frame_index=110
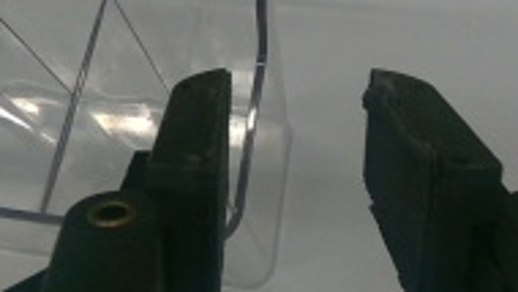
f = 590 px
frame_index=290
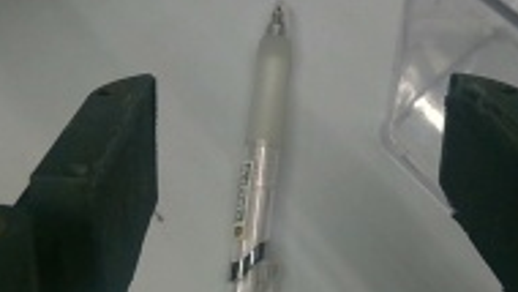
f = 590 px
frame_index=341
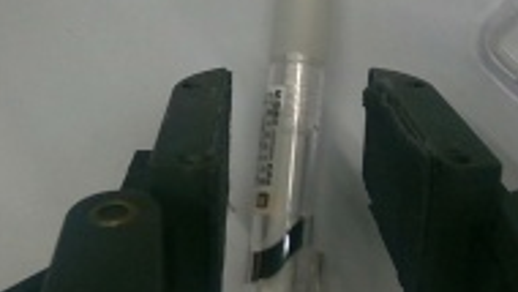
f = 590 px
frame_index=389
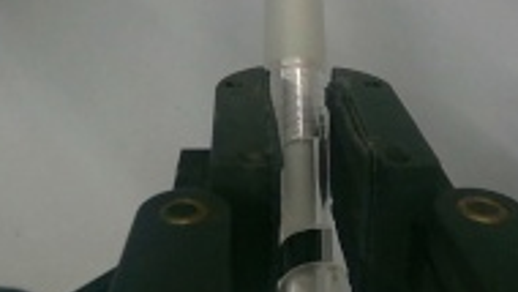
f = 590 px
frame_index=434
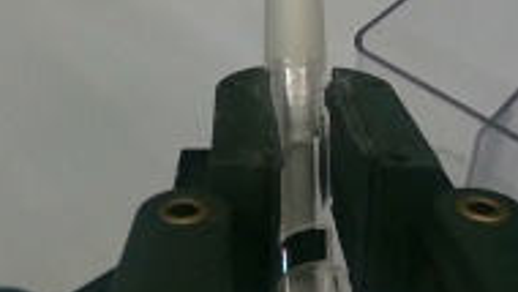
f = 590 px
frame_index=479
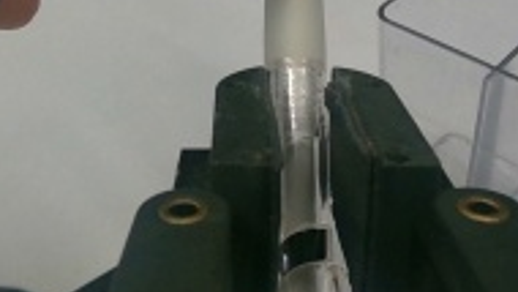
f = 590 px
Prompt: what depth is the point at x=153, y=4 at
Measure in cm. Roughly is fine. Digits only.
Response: 40

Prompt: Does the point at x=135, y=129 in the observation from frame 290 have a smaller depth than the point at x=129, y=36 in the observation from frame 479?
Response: yes

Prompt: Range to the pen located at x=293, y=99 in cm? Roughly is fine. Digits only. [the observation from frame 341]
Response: 12

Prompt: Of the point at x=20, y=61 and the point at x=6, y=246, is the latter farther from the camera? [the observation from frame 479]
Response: no

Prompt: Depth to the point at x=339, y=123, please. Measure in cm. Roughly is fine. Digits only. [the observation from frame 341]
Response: 12

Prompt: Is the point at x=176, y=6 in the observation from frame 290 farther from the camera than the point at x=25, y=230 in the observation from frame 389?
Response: yes

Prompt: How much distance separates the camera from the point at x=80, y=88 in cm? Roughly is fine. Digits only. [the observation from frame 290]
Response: 21

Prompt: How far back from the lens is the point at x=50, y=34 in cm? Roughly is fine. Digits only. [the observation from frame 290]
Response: 22

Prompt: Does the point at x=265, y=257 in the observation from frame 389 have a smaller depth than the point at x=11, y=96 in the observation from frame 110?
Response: yes

